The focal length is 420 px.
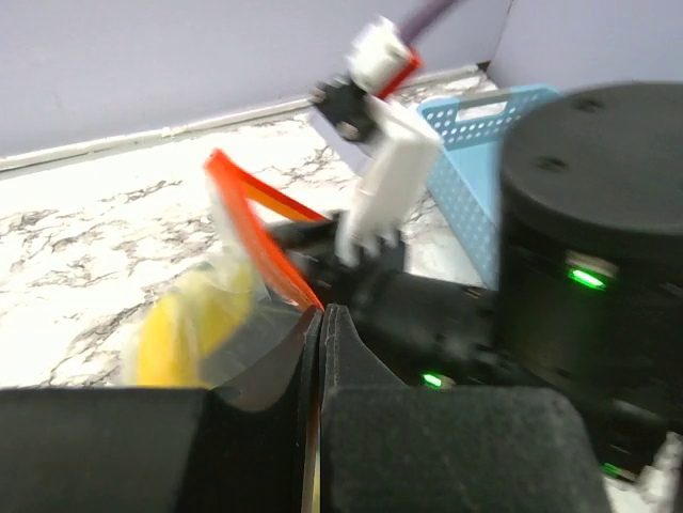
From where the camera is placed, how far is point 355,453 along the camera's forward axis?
0.099 ft

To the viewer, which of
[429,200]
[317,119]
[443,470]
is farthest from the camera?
[429,200]

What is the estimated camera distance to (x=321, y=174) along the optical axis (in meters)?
0.551

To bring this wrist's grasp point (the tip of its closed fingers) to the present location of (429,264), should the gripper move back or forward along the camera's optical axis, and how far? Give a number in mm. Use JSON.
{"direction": "forward", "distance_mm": 341}

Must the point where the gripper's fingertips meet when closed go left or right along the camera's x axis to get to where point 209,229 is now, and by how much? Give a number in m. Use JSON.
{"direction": "left", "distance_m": 0.152}

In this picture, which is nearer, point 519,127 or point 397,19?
point 519,127

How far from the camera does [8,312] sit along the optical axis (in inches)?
16.31

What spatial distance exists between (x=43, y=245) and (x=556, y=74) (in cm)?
73.5

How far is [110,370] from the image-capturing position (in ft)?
1.288

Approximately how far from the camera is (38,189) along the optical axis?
1.638ft

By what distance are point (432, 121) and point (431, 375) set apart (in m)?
0.450

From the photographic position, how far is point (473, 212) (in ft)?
1.493

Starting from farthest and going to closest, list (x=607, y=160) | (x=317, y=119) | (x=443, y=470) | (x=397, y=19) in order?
1. (x=397, y=19)
2. (x=317, y=119)
3. (x=607, y=160)
4. (x=443, y=470)

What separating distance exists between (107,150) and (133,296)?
231 mm

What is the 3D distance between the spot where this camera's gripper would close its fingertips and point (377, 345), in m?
0.024

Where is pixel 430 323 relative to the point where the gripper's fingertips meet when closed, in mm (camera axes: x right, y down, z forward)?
(38, 3, 1)

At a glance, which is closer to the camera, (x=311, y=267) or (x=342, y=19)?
(x=311, y=267)

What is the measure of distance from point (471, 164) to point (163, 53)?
420 mm

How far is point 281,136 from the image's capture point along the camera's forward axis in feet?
1.918

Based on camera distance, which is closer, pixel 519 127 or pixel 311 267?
pixel 519 127

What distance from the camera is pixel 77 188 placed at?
505 millimetres

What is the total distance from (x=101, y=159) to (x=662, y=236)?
605 millimetres

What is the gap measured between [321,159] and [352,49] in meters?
0.183

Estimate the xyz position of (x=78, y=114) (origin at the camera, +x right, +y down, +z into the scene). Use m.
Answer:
(-0.336, -0.185, 0.521)

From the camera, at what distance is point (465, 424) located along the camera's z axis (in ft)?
0.103

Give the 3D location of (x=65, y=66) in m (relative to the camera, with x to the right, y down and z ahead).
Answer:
(-0.317, -0.221, 0.468)

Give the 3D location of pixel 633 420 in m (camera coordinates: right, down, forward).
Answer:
(0.079, 0.044, 0.114)
